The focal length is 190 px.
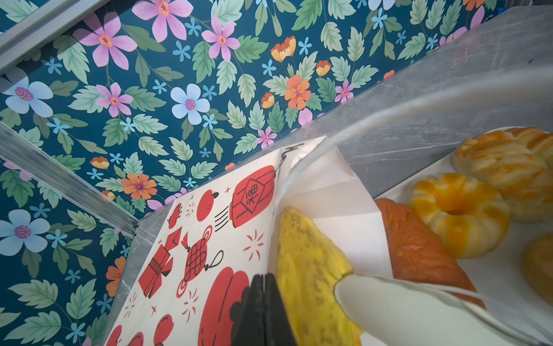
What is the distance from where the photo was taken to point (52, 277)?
1.263 ft

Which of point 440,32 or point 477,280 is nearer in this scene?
point 477,280

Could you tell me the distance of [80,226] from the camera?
474 millimetres

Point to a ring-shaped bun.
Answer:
[458,210]

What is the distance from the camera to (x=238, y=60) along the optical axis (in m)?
0.434

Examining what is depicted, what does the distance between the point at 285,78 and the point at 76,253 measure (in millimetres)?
622

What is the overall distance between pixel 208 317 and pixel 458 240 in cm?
25.0

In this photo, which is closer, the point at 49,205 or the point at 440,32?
the point at 49,205

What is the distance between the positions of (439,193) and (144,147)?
0.575 meters

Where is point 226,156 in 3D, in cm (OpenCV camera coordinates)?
(-11.1, -5.0, 54.9)

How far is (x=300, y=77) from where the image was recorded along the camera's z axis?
0.484 m

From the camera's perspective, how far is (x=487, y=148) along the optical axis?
241 millimetres

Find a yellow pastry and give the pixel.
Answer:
(308, 260)

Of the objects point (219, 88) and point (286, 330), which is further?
point (219, 88)

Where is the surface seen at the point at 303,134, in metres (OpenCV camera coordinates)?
(0.098, -0.100, 0.503)

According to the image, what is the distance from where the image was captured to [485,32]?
45.5cm

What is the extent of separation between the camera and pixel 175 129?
1.570 ft

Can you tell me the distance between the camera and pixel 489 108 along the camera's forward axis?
327 millimetres

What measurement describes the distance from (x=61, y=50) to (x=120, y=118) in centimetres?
13.5
